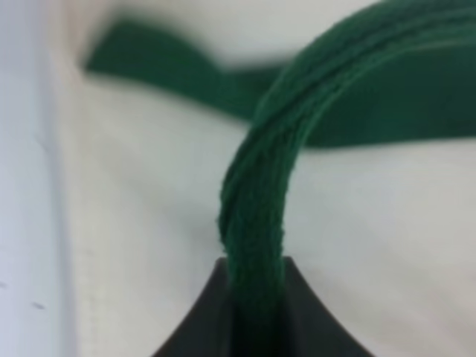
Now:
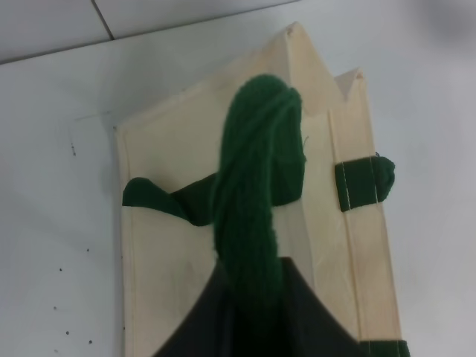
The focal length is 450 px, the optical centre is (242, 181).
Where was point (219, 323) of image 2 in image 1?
on the gripper
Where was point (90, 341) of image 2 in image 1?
[34, 302]
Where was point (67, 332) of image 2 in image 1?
out of view
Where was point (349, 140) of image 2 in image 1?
out of view
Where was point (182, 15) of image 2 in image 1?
out of view
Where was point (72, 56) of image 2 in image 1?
out of view
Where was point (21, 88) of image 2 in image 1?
out of view
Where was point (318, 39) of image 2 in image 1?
out of view
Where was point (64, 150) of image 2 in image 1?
out of view
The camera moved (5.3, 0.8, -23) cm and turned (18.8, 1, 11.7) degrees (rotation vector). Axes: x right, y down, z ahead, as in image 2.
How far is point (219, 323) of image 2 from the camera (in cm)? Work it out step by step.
Same point in image 1: it moves with the camera, so can't triangulate
Depth ~ 8.8 cm
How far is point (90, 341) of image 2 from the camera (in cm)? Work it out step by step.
Same point in image 1: (34, 302)
Lens distortion: small
Corrected for the turn = (34, 302) rotated by (-18.8, -1, -11.7) degrees = (37, 536)
Parallax in y = 536 - 341 = 195 px
Pixels from centre = 536 - 181 = 355 px
Depth = (focal length * move down - pixels from centre * move ahead) / parallax = (450 * 0.8 - 355 * (-23)) / 195 = (360 - (-8165)) / 195 = 8525 / 195 = 43.7 cm
